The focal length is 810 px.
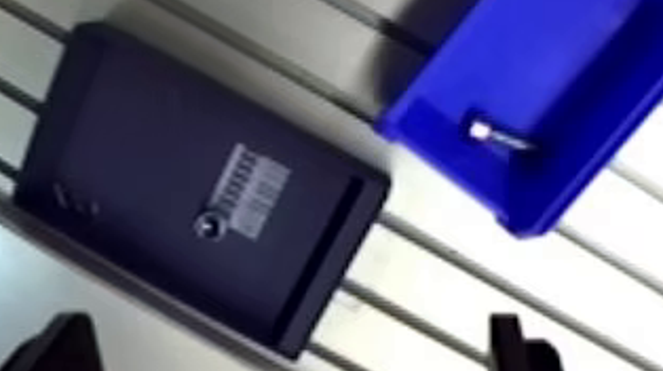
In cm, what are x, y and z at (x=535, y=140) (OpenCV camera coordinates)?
(11.7, -2.7, 45.9)

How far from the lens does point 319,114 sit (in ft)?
1.562

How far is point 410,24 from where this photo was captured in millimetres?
455

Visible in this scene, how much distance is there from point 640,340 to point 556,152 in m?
0.141

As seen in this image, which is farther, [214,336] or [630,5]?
[214,336]

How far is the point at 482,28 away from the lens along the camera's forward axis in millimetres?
449

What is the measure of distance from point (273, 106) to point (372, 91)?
5.9 cm

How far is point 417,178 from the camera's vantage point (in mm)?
477

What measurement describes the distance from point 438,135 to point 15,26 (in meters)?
0.278

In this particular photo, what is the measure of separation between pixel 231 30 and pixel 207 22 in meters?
0.015

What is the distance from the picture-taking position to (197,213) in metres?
0.497

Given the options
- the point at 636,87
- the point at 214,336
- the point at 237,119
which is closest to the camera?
the point at 636,87

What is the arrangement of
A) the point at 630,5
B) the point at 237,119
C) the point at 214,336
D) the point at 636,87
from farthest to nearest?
the point at 214,336 → the point at 237,119 → the point at 630,5 → the point at 636,87

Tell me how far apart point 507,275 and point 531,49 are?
5.43 inches

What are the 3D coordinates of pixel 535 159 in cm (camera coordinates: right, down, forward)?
(11.7, -1.6, 45.8)

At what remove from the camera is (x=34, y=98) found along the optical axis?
50.0 centimetres

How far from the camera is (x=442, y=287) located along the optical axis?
493 mm

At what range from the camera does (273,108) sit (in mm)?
479

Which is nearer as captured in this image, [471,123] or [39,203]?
[471,123]

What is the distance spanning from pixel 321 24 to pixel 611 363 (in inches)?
10.96

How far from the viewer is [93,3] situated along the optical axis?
0.478 metres

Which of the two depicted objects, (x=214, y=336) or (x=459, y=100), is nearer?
(x=459, y=100)

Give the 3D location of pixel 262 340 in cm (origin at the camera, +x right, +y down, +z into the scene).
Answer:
(-4.3, 9.5, 49.1)
